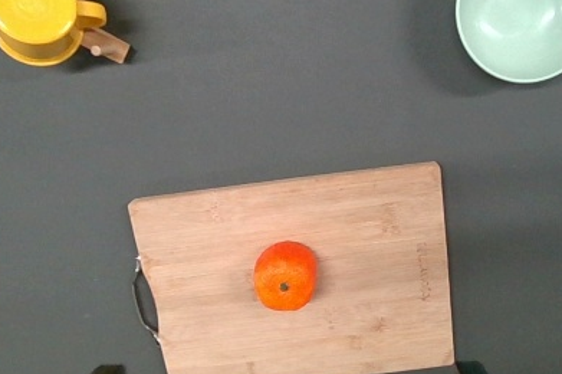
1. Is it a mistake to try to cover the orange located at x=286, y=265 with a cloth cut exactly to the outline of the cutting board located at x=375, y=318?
no
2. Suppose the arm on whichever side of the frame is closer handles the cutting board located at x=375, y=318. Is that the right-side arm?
yes
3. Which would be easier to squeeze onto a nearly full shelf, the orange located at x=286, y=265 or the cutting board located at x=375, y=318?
the orange
